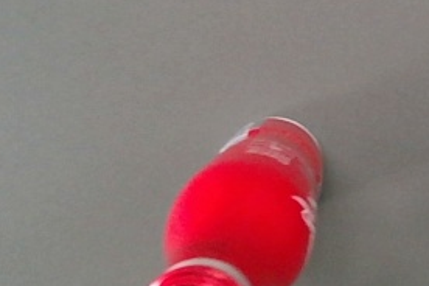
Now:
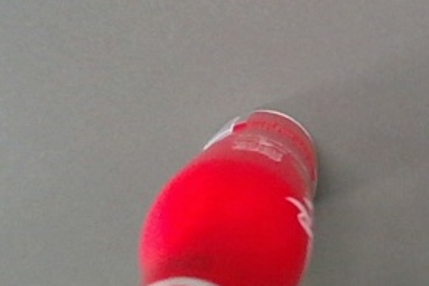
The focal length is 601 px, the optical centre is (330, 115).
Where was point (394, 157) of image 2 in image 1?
[393, 163]
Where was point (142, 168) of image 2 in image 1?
[161, 169]
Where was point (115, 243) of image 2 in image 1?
[135, 237]
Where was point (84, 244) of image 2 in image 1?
[106, 238]
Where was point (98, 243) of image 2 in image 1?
[119, 237]
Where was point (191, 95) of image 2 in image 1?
[209, 102]
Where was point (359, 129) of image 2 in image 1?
[362, 136]
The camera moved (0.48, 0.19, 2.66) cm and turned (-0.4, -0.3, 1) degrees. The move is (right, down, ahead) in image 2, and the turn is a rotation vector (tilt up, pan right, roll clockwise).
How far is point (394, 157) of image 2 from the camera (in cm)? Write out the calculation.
In image 1: (393, 163)
Lens distortion: small
Without the rotation = (393, 163) rotated by (0.4, 0.3, -1) degrees = (397, 158)
Parallax in x = 397 - 394 = 3 px, too small to triangulate
Estimated depth ≈ 29.8 cm
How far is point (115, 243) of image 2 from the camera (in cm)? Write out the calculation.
In image 1: (135, 237)
Lens distortion: small
Without the rotation = (135, 237) rotated by (0.4, 0.3, -1) degrees = (141, 236)
Parallax in x = 141 - 115 = 26 px
Pixels from centre = 141 - 330 = -189 px
Depth = (focal length · move right - pixels from centre · move ahead) / parallax = (601 · 0.48 - (-189) · 2.66) / 26 = (288.48 - (-502.74)) / 26 = 791.22 / 26 = 30.4 cm
